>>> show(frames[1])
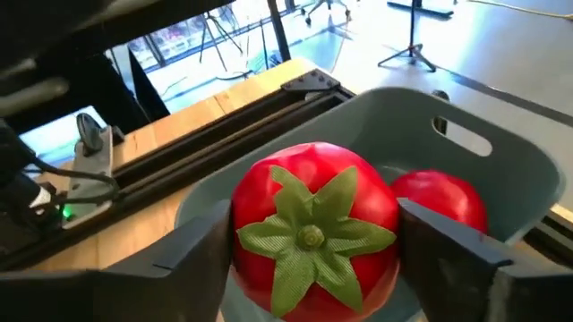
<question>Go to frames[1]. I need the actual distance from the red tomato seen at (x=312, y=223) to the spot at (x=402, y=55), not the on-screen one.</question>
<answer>About 246.6cm apart.</answer>
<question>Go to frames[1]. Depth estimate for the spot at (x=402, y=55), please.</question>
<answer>224.0cm or so.</answer>
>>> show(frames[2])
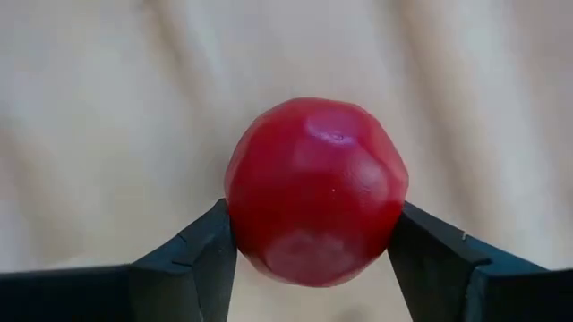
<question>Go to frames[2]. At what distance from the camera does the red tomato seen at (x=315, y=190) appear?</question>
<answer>The red tomato seen at (x=315, y=190) sits about 8.0cm away.</answer>
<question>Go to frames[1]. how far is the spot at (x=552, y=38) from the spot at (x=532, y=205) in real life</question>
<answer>roughly 255.8cm</answer>
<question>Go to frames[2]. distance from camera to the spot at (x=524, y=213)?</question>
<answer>Roughly 13.2cm.</answer>
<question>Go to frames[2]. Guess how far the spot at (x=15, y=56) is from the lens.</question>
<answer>Its depth is about 13.7cm.</answer>
